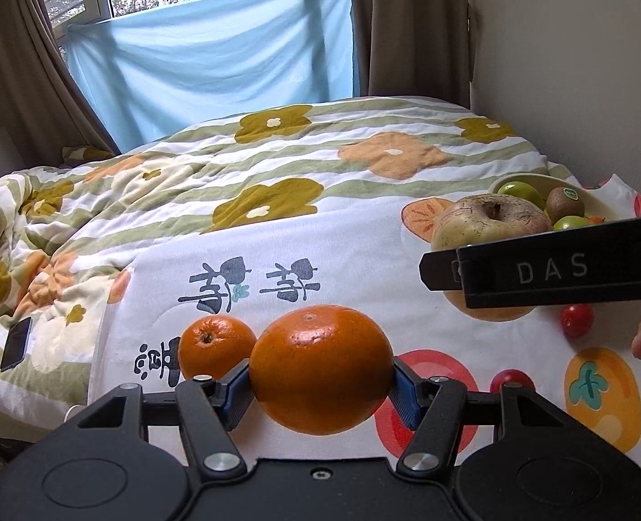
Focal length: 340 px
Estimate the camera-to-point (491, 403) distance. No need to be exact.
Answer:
Approximately 86 millimetres.
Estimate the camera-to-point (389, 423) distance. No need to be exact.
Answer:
Approximately 196 millimetres.
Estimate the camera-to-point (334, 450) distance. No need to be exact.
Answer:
Approximately 186 millimetres.
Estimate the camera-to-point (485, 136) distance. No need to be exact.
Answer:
Approximately 919 millimetres.
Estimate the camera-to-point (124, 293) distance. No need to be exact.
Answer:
Approximately 304 millimetres.
